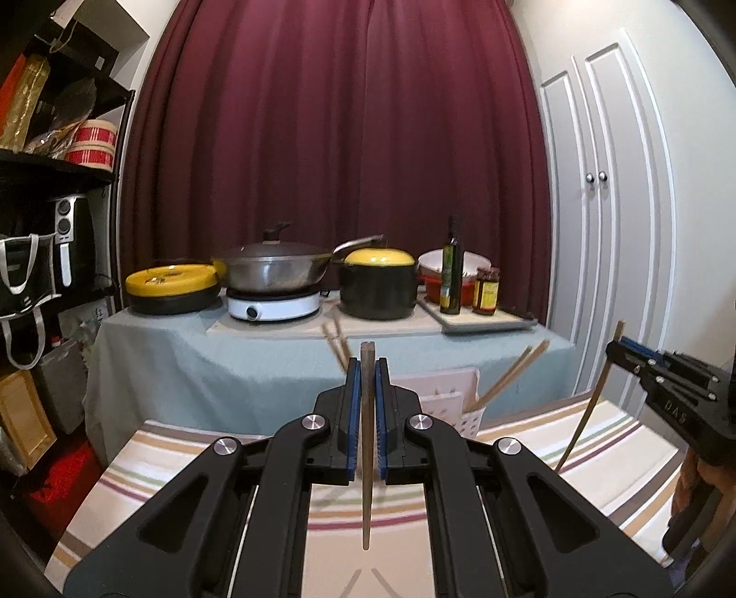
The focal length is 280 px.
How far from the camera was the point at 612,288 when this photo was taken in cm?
74.4

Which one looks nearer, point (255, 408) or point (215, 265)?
point (255, 408)

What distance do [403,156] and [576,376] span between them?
3.729ft

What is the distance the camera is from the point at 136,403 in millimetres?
488

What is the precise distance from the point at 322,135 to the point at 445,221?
60.2cm

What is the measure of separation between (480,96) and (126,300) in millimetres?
1677

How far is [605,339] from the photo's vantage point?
774 millimetres

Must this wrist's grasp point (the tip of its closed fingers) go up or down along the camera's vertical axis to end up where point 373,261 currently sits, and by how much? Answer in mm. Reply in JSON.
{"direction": "up", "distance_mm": 126}

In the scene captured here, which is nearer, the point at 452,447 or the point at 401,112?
the point at 452,447

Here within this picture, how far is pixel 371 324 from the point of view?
0.716m

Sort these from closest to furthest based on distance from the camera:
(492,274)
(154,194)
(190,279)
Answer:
(190,279)
(492,274)
(154,194)

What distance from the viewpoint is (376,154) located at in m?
0.976

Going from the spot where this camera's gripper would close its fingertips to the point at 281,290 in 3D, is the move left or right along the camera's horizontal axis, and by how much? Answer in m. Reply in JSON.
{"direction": "left", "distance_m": 0.206}

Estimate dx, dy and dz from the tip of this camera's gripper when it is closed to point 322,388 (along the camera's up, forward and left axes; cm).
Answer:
(-15.4, 43.1, 9.5)

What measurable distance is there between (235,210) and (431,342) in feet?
2.796

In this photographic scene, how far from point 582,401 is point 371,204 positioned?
3.077ft

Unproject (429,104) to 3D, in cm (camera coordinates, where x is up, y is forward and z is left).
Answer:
(80.1, 96.0, -25.1)

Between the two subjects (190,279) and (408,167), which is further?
(408,167)

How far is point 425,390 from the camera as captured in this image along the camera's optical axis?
40.3 cm

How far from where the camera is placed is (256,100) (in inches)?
34.77

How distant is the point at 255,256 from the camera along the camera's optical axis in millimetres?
606

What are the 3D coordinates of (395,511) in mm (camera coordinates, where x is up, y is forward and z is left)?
(-284, 297, -36)

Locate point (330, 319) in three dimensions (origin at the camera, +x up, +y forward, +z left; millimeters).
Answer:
(-57, 734, 98)

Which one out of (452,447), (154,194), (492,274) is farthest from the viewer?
(154,194)

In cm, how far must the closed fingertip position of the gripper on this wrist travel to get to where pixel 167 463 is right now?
44.8

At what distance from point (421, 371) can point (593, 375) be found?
32.08 inches

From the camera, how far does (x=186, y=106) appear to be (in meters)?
0.795
